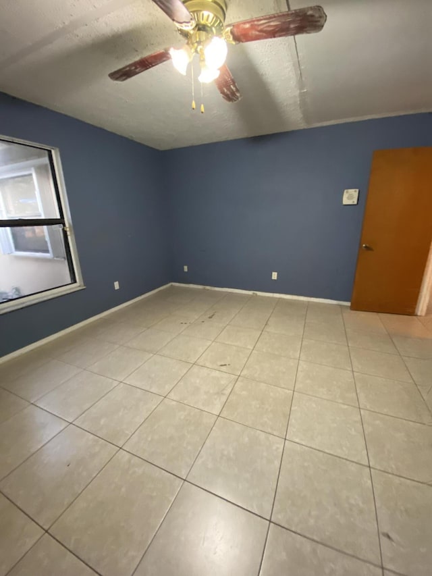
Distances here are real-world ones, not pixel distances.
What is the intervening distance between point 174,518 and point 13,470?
929 millimetres

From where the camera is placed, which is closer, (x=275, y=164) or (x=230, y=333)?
(x=230, y=333)

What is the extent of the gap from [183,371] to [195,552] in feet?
3.74

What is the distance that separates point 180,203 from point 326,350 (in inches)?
127

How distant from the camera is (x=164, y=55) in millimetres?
1268

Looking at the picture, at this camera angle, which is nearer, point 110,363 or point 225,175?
point 110,363

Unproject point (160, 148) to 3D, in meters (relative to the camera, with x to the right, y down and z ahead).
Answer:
(-0.93, -2.31, 3.79)

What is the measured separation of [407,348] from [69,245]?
3819 millimetres

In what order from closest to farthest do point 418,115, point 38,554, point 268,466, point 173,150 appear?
point 38,554 < point 268,466 < point 418,115 < point 173,150

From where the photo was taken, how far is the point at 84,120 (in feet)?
8.61

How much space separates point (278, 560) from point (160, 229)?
4.00 metres

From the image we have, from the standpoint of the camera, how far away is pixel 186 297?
3840 mm

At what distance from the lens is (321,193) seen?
3.11 m

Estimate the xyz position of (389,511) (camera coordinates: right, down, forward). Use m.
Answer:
(0.78, 1.01, 1.03)

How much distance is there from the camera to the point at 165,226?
4.16 metres

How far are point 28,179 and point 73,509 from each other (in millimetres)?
3613

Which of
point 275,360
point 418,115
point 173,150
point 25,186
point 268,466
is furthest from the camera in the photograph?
point 173,150

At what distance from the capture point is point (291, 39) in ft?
4.75

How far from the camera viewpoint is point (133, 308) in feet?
11.2

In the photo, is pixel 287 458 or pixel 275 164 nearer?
pixel 287 458

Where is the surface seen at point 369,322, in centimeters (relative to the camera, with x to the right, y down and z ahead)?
(188, 42, 280)

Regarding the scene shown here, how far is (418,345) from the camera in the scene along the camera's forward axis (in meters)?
2.30

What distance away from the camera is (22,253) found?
10.7 ft
